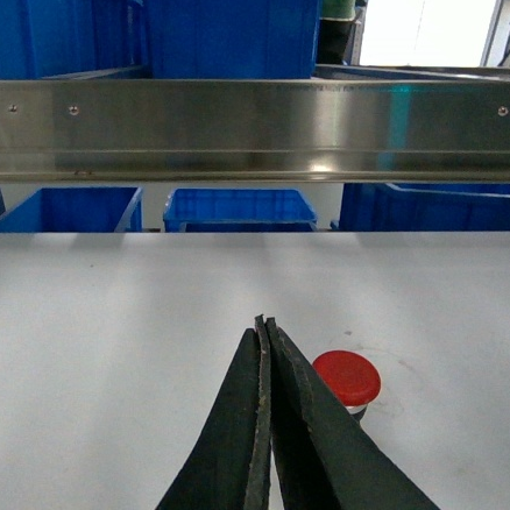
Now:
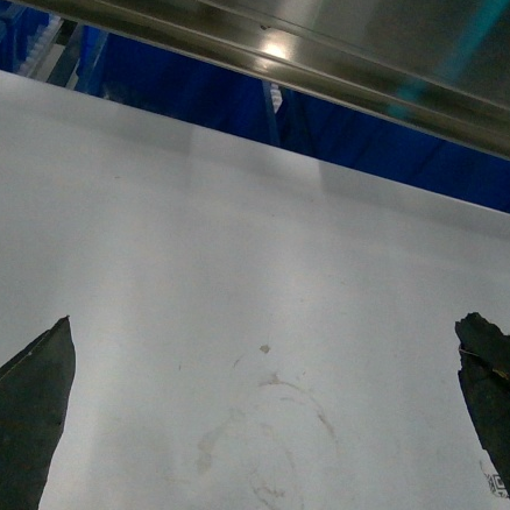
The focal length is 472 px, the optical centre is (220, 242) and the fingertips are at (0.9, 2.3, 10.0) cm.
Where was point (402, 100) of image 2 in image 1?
[382, 168]
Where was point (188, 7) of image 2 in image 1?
[237, 160]
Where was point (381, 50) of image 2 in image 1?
[357, 144]
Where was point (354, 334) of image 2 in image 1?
[410, 317]
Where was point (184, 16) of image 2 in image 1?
[237, 166]
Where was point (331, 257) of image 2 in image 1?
[380, 280]
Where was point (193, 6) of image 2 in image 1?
[242, 158]
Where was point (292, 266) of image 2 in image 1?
[353, 289]
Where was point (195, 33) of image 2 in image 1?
[247, 173]
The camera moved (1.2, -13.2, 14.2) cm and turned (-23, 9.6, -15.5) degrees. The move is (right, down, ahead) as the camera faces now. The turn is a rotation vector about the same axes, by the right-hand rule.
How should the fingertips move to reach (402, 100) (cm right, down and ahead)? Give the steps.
Same point in image 1: (382, 168)
Lens distortion: small
Corrected for the turn = (382, 168) rotated by (23, -9.6, 15.5) degrees = (355, 3)
Parallax in y = 3 - 100 = -97 px
Pixels from centre = 3 - 242 = -239 px
Depth = (focal length * move down - pixels from centre * move ahead) / parallax = (472 * (-13.2) - (-239) * 14.2) / (-97) = (-6230.4 - (-3393.8)) / (-97) = -2836.6 / (-97) = 29.2 cm
Right of the camera = (x - centre x) * depth / focal length = (402 - 220) * 29.2 / 472 = 11.3 cm
Down from the camera = (y - centre y) * depth / focal length = (100 - 242) * 29.2 / 472 = -8.8 cm
Offset = (right, down, depth) - fingertips = (11.3, -8.8, 29.2) - (0.9, 2.3, 10.0) = (10.4, -11.1, 19.2) cm
If I closed now, would that point be between the fingertips? no
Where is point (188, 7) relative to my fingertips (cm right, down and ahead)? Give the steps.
Same point in image 1: (237, 160)
Lens distortion: small
Corrected for the turn = (237, 160) rotated by (23, -9.6, 15.5) degrees = (208, -64)
Parallax in y = -64 - 7 = -71 px
Pixels from centre = -64 - 242 = -306 px
Depth = (focal length * move down - pixels from centre * move ahead) / parallax = (472 * (-13.2) - (-306) * 14.2) / (-71) = (-6230.4 - (-4345.2)) / (-71) = -1885.2 / (-71) = 26.6 cm
Right of the camera ~ -1.8 cm
Down from the camera ~ -13.5 cm
Offset = (right, down, depth) - fingertips = (-1.8, -13.5, 26.6) - (0.9, 2.3, 10.0) = (-2.7, -15.8, 16.6) cm
If I closed now, would that point be between the fingertips? no
